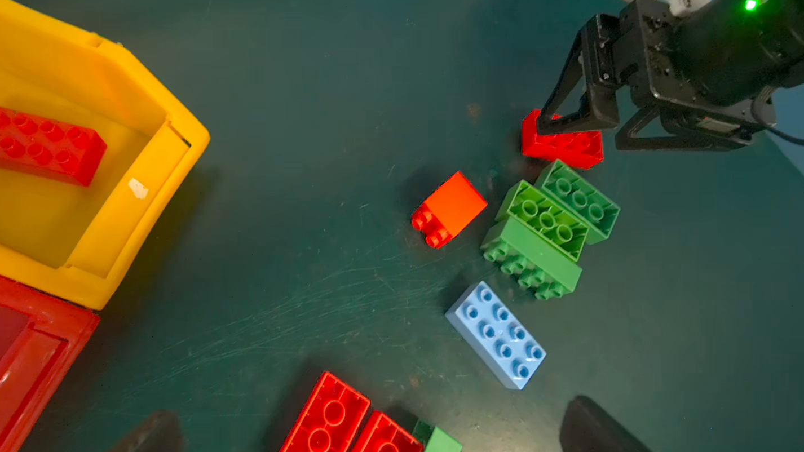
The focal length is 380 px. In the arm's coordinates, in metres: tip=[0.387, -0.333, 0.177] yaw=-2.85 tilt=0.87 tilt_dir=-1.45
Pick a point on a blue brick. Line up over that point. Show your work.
Blue brick: pixel (497, 335)
Where the gripper would land: (315, 374)
Error right in the image ≈ 0.119 m
Error up in the image ≈ 0.021 m
Image right, in the arm's axes = (cos(yaw), sin(yaw)) = (cos(-2.85), sin(-2.85)) = (-0.958, -0.287)
Image up, in the arm's axes = (-sin(yaw), cos(yaw)) = (0.287, -0.958)
Move = error right × image right + error up × image up = 0.119 × (-0.958, -0.287) + 0.021 × (0.287, -0.958) = (-0.108, -0.054) m
Target = tip + move = (0.387, -0.333) + (-0.108, -0.054) = (0.279, -0.387) m
Length of the move = √((-0.108)² + (-0.054)²) = 0.121 m
Lined up to begin with (within 0.02 m)? 0.121 ≥ 0.02, so no
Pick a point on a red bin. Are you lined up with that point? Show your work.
Red bin: pixel (48, 335)
Where the gripper would land: (315, 374)
Error right in the image ≈ -0.132 m
Error up in the image ≈ 0.020 m
Image right, in the arm's axes = (cos(yaw), sin(yaw)) = (cos(-2.85), sin(-2.85)) = (-0.958, -0.287)
Image up, in the arm's axes = (-sin(yaw), cos(yaw)) = (0.287, -0.958)
Move = error right × image right + error up × image up = -0.132 × (-0.958, -0.287) + 0.020 × (0.287, -0.958) = (0.132, 0.019) m
Target = tip + move = (0.387, -0.333) + (0.132, 0.019) = (0.519, -0.314) m
Length of the move = √(0.132² + 0.019²) = 0.133 m
Lined up (within 0.02 m)? 0.133 ≥ 0.02, so no
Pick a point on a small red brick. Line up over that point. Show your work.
Small red brick: pixel (450, 209)
Where the gripper would land: (315, 374)
Error right in the image ≈ 0.086 m
Error up in the image ≈ 0.096 m
Image right, in the arm's axes = (cos(yaw), sin(yaw)) = (cos(-2.85), sin(-2.85)) = (-0.958, -0.287)
Image up, in the arm's axes = (-sin(yaw), cos(yaw)) = (0.287, -0.958)
Move = error right × image right + error up × image up = 0.086 × (-0.958, -0.287) + 0.096 × (0.287, -0.958) = (-0.055, -0.117) m
Target = tip + move = (0.387, -0.333) + (-0.055, -0.117) = (0.332, -0.450) m
Length of the move = √((-0.055)² + (-0.117)²) = 0.129 m
Lined up to begin with (within 0.02 m)? 0.129 ≥ 0.02, so no
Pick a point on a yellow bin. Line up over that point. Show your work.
Yellow bin: pixel (160, 171)
Where the gripper would land: (315, 374)
Error right in the image ≈ -0.097 m
Error up in the image ≈ 0.103 m
Image right, in the arm's axes = (cos(yaw), sin(yaw)) = (cos(-2.85), sin(-2.85)) = (-0.958, -0.287)
Image up, in the arm's axes = (-sin(yaw), cos(yaw)) = (0.287, -0.958)
Move = error right × image right + error up × image up = -0.097 × (-0.958, -0.287) + 0.103 × (0.287, -0.958) = (0.122, -0.071) m
Target = tip + move = (0.387, -0.333) + (0.122, -0.071) = (0.509, -0.404) m
Length of the move = √(0.122² + (-0.071)²) = 0.141 m
Lined up to begin with (within 0.02 m)? 0.141 ≥ 0.02, so no
